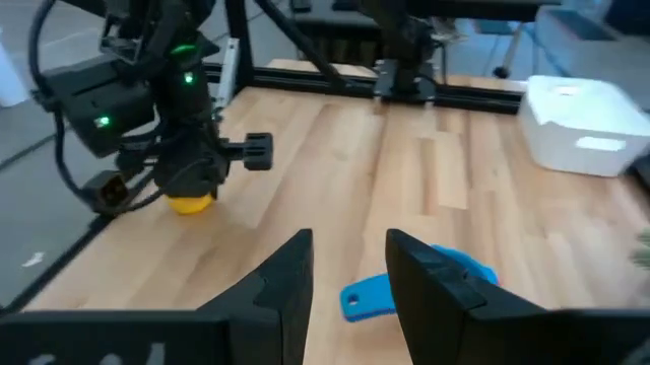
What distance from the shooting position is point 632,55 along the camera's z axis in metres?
3.263

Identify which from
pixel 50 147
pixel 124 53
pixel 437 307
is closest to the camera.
pixel 437 307

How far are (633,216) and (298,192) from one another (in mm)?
470

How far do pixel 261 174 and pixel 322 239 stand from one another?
165 millimetres

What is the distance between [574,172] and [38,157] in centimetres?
260.9

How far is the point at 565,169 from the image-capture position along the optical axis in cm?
52.2

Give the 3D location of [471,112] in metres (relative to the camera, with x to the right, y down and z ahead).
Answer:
(0.312, -0.151, 0.679)

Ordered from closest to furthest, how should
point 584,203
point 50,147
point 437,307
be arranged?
point 437,307, point 584,203, point 50,147

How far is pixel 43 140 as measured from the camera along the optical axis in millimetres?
2144

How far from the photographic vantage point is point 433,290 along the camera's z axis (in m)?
0.072

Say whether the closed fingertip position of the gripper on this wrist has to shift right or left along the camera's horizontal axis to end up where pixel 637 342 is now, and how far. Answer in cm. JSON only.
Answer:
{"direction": "right", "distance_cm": 2.3}

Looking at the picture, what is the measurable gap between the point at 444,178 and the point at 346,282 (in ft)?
0.806

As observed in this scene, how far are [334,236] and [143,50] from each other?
0.288 metres

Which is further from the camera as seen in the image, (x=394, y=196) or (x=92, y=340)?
(x=394, y=196)

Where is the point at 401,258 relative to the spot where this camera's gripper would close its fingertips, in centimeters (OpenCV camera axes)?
(1.1, 0.2, -2.0)

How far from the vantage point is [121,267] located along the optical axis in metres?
0.387

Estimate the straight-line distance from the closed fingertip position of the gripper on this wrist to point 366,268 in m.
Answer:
0.292

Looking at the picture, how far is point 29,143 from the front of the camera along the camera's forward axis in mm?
2111

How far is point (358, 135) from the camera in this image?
0.611 meters

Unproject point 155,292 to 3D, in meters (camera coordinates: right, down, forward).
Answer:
(-0.184, 0.120, 0.362)

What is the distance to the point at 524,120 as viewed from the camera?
604mm

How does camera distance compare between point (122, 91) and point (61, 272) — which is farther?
point (61, 272)

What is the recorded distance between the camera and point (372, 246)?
0.410 m

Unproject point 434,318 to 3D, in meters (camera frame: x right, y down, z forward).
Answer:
(0.025, 0.030, 0.072)

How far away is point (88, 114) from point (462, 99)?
65.9cm

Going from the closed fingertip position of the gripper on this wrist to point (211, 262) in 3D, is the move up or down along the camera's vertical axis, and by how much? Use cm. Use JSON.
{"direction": "down", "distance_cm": 7.5}

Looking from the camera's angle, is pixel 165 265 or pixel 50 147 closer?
pixel 165 265
